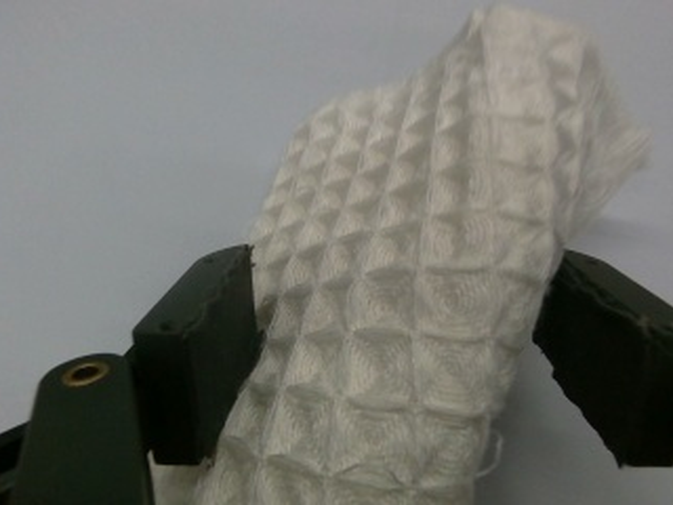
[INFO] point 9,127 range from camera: 7.1 inches
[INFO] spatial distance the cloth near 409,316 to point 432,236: 0.6 inches
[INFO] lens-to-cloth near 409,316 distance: 3.0 inches
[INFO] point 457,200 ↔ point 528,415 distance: 2.9 inches
